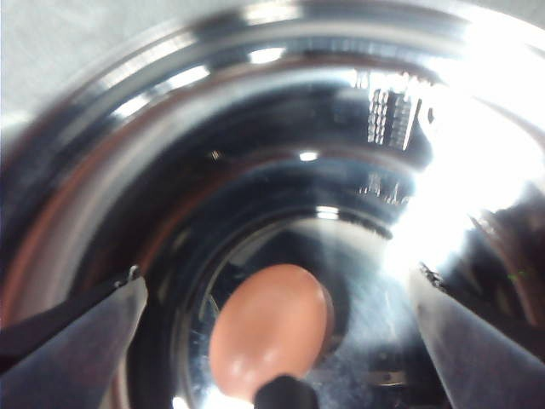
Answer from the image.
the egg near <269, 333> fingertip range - 0.9in
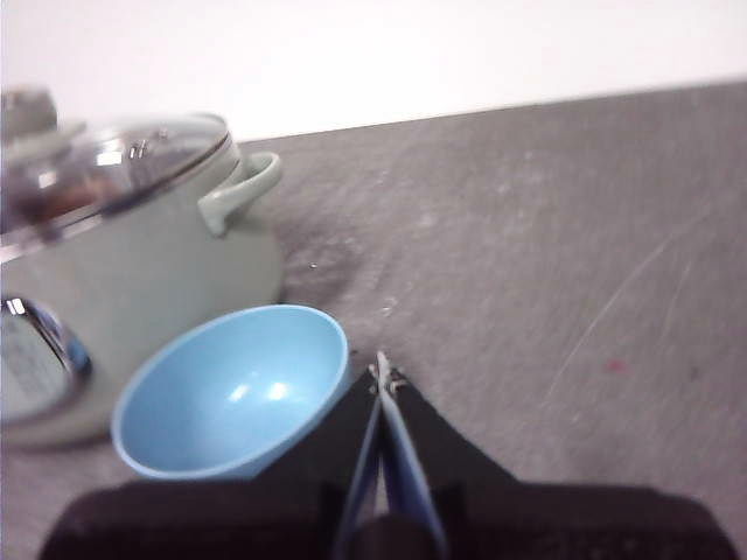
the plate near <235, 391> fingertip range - 8.1in
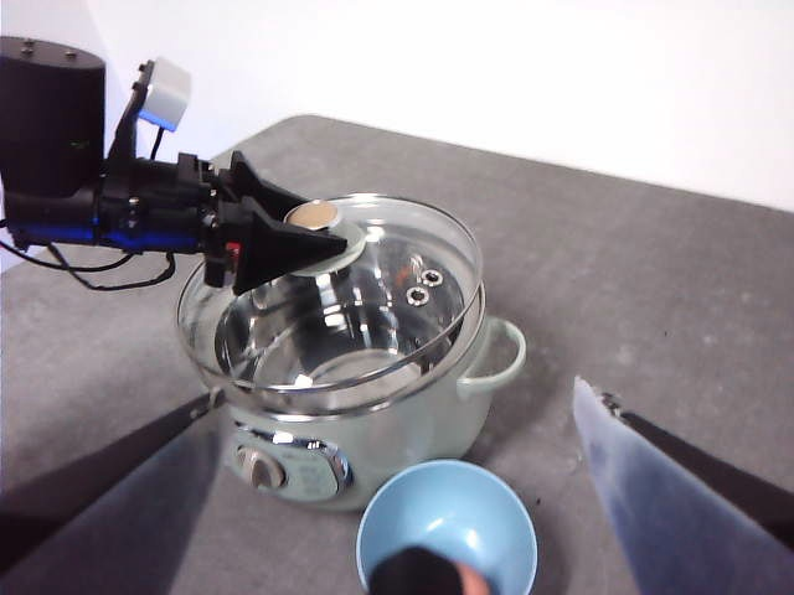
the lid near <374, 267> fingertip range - 15.4in
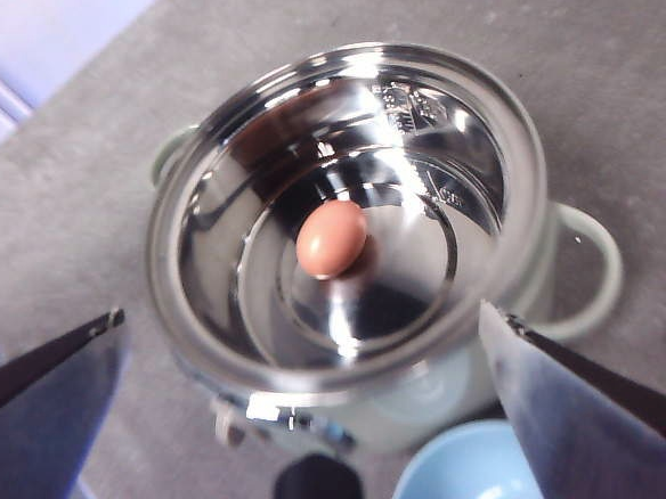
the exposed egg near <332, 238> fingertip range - 8.0in
